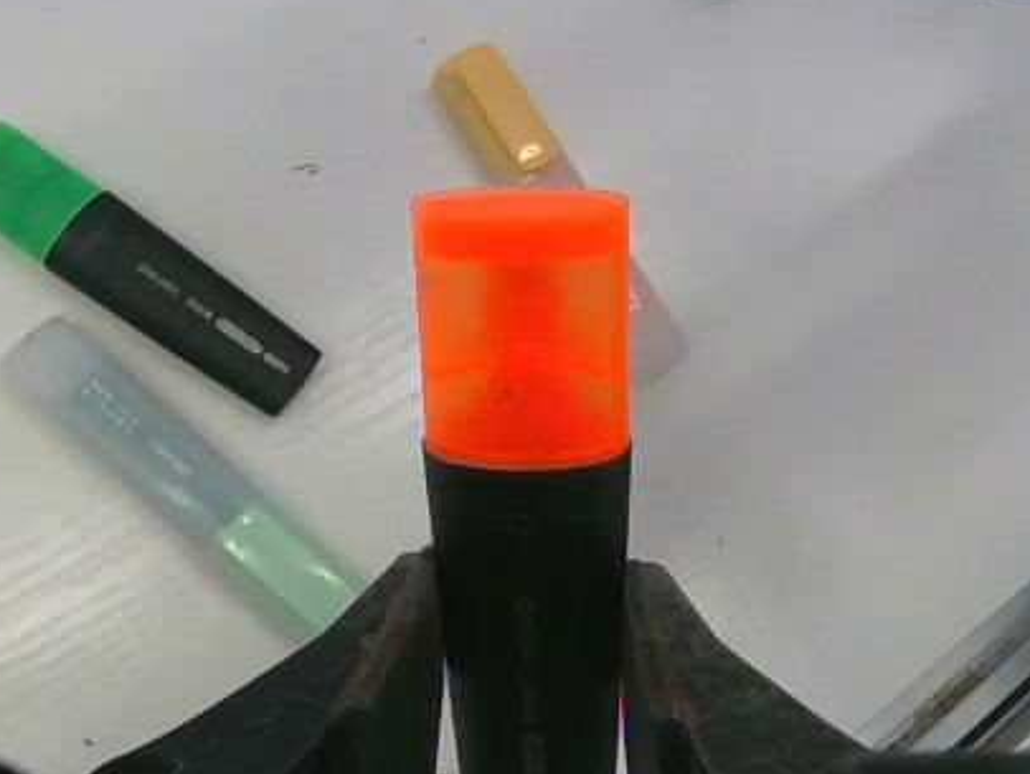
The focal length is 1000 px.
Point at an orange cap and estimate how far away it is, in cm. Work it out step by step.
Position in the image: (521, 265)
Edge pixels: (521, 191), (521, 468)
Size in the image = 468 - 191 = 277 px
True size: about 3.3 cm
Distance = focal length * true size / size in the image = 1000 * 3.3 / 277 = 11.9 cm
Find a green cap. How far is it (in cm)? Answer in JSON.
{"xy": [6, 181], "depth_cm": 25.9}
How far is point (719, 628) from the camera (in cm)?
31.4
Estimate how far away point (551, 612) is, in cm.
13.2
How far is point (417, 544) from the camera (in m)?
0.291
